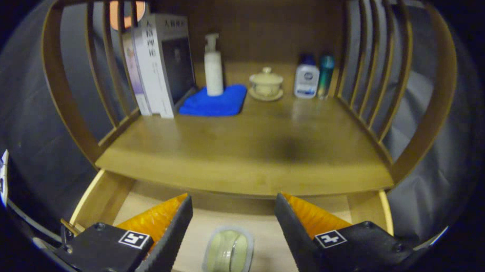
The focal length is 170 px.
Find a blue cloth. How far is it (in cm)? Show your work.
Location: (202, 104)
Endpoints: (183, 103), (244, 99)
Size in the image = sqrt((244 - 183)**2 + (103 - 99)**2) = 61 px
Real size ~ 14.4 cm
Distance = focal length * real size / size in the image = 170 * 14.4 / 61 = 40.1 cm
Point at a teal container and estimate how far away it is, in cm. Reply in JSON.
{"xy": [326, 66], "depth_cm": 36.3}
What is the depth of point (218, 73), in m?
0.409
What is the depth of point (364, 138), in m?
0.268
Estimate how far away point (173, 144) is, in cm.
28.2
